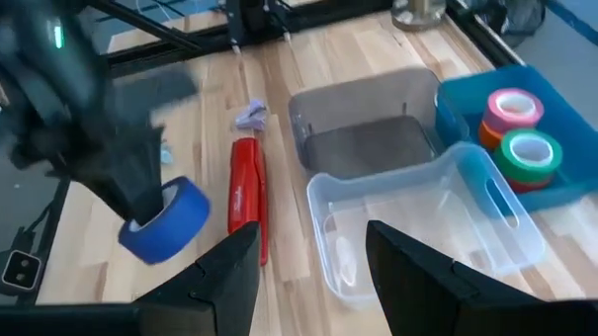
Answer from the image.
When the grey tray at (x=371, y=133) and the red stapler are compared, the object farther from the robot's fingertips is the grey tray.
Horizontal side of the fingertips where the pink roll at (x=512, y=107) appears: right
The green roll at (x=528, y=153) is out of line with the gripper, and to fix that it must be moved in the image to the left.
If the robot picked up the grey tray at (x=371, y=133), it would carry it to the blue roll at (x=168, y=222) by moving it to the left in the frame.
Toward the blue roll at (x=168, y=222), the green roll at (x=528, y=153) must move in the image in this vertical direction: down.
